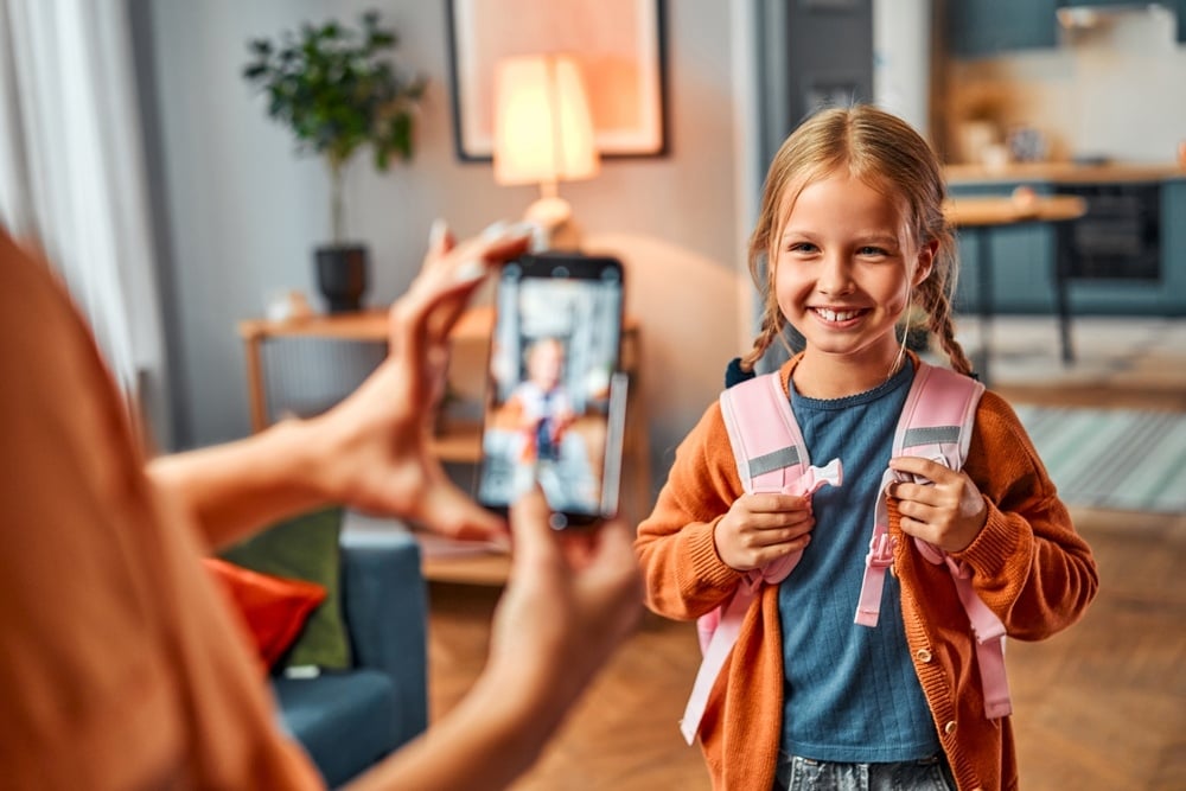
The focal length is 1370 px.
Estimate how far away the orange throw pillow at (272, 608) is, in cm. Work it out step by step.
Endpoints: (206, 558), (271, 672)
Actual size ≈ 22.4 cm
Apparent size = √((271 - 206)² + (672 - 558)²) = 131 px
Depth = focal length · actual size / apparent size = 1370 · 22.4 / 131 = 234.3 cm
